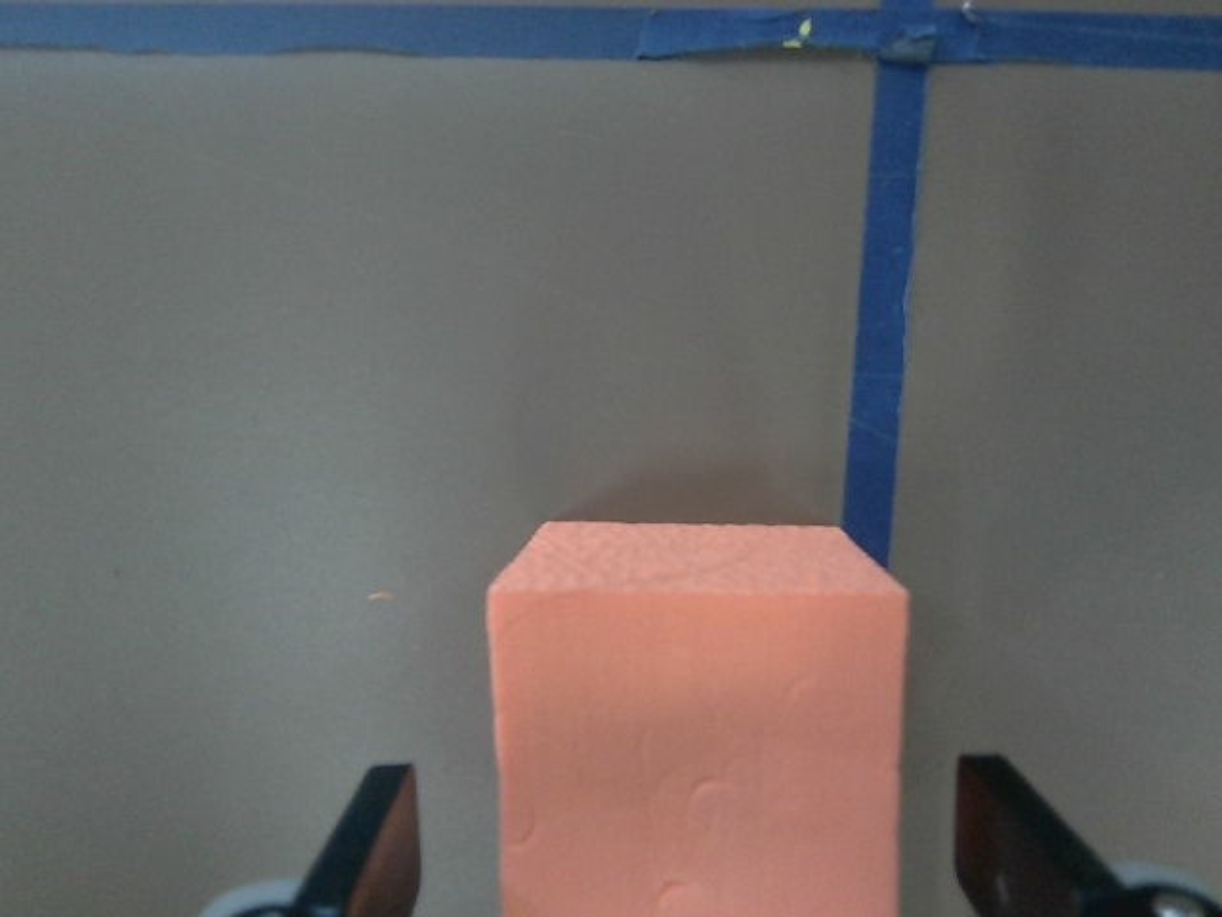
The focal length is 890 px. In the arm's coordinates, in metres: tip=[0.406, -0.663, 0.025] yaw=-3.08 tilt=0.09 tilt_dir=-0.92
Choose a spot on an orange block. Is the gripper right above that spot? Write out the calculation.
Orange block: pixel (697, 679)
Spot straight below the gripper: (680, 781)
Gap right in the picture ≈ 0.003 m
Gap up in the picture ≈ 0.030 m
Picture right, in the arm's axes = (cos(yaw), sin(yaw)) = (cos(-3.08), sin(-3.08)) = (-0.998, -0.062)
Picture up, in the arm's axes = (-sin(yaw), cos(yaw)) = (0.062, -0.998)
Move = gap right · picture right + gap up · picture up = 0.003 · (-0.998, -0.062) + 0.030 · (0.062, -0.998) = (-0.001, -0.030) m
Target = tip + move = (0.406, -0.663) + (-0.001, -0.030) = (0.405, -0.693) m
Length of the move = √((-0.001)² + (-0.030)²) = 0.030 m
Lined up (within 0.02 m)? 0.030 ≥ 0.02, so no
